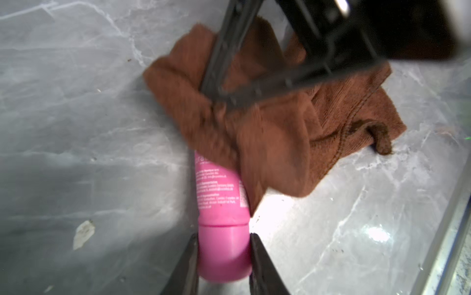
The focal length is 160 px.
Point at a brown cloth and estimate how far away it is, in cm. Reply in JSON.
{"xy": [283, 140], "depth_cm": 11.3}
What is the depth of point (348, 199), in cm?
13.6
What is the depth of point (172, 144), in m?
0.110
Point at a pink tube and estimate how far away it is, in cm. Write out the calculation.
Pixel: (224, 264)
Edge pixels: (198, 217), (249, 216)
Size in pixels = sqrt((249 - 198)^2 + (217 - 216)^2) = 51 px
Actual size: about 2.8 cm
Depth = focal length * actual size / size in pixels = 160 * 2.8 / 51 = 8.8 cm
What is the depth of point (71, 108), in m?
0.100
